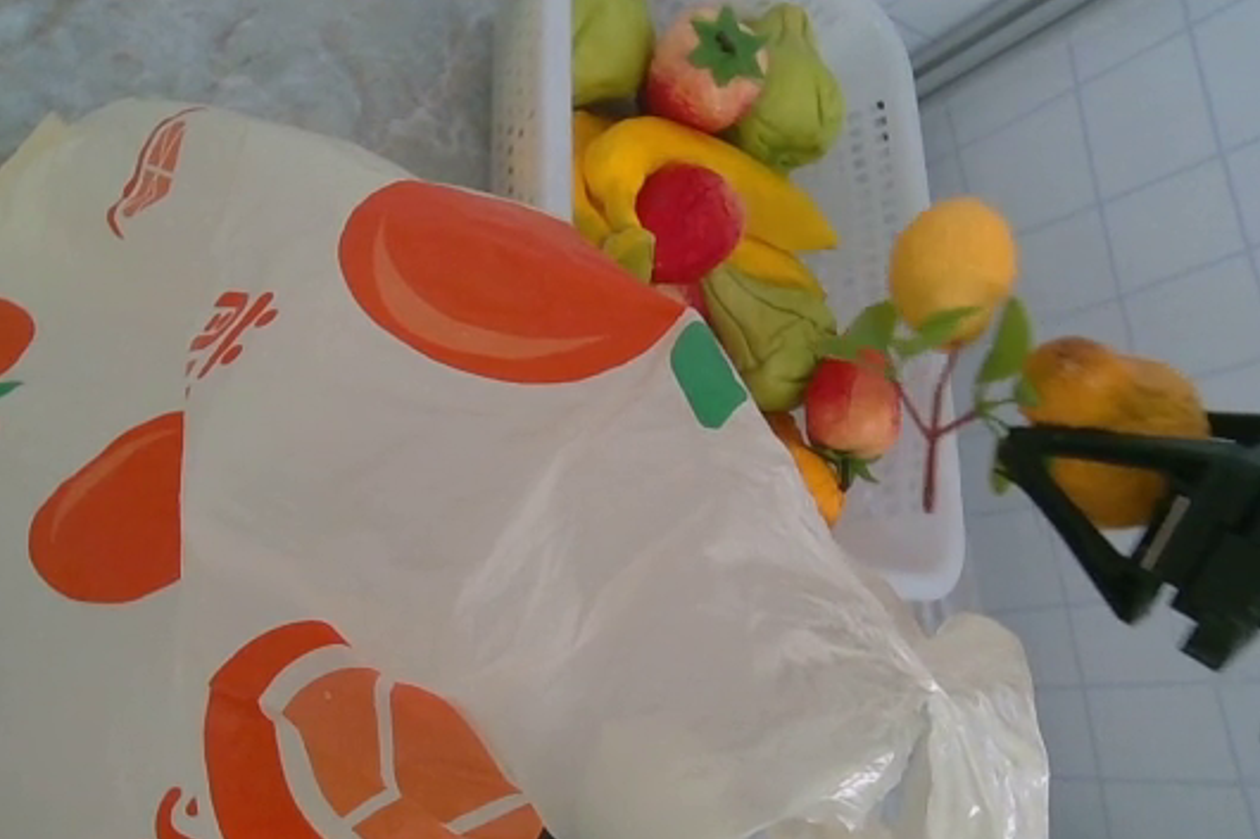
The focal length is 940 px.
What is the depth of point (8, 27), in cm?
33.3
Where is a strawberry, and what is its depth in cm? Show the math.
Pixel: (707, 74)
Edges: (656, 48), (761, 86)
Span in pixels = √((761 - 656)² + (86 - 48)²) = 112 px
Actual span ≈ 5.1 cm
Depth = focal length × actual span / span in pixels = 940 × 5.1 / 112 = 42.8 cm
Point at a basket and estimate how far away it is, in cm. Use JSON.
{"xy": [866, 186], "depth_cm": 53.9}
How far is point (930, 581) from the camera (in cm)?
45.2
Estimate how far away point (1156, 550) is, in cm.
30.6
